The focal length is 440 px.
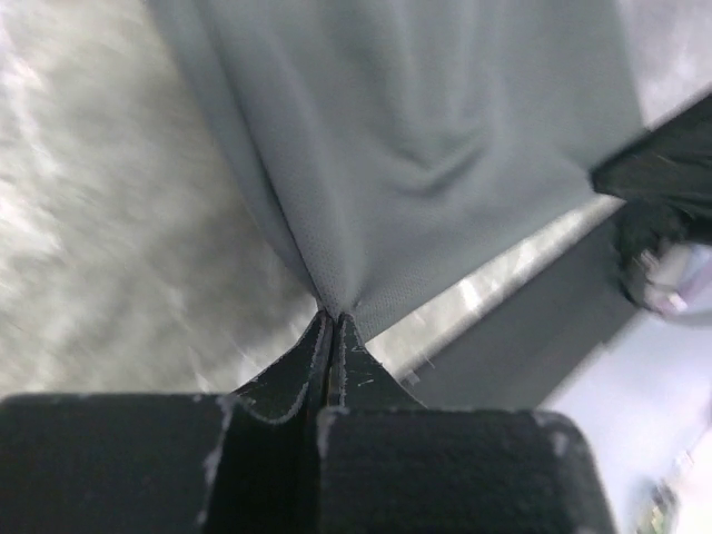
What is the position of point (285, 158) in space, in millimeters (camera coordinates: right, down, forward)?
(-24, -39, 152)

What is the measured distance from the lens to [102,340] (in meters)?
0.141

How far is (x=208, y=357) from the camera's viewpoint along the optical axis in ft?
0.537

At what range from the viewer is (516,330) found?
0.277 m

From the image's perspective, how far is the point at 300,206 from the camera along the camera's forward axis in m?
0.158

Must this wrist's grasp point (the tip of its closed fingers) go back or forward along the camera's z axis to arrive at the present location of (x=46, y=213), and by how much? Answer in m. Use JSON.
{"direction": "back", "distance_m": 0.027}

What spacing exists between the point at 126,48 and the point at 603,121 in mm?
239

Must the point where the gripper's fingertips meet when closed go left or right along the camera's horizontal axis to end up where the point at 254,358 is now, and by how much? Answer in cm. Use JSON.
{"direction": "left", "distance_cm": 3.4}

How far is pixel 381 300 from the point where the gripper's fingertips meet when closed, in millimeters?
41

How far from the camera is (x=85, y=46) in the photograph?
0.117 metres

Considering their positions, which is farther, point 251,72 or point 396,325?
point 396,325

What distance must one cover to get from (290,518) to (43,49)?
12.8 cm

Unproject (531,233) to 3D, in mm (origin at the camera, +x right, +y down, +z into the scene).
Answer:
(93, -19, 229)

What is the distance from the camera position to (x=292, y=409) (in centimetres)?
7.0

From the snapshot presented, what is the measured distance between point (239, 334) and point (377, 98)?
0.106 metres

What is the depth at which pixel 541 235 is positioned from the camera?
266 mm

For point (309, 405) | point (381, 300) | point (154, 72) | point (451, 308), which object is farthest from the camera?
point (451, 308)

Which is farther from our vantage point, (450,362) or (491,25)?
(450,362)

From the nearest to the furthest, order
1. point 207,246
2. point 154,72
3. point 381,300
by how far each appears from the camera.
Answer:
1. point 154,72
2. point 207,246
3. point 381,300

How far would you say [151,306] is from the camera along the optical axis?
14.7 cm

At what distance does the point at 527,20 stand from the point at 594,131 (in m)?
0.072

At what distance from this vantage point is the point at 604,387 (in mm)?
387

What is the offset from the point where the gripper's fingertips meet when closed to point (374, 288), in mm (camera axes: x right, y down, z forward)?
(14, -10, 35)

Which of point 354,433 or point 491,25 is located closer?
point 354,433

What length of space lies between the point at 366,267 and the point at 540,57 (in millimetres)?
143

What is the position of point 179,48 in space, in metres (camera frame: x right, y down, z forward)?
(-0.052, -0.066, 0.129)

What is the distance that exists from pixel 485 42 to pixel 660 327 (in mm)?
375
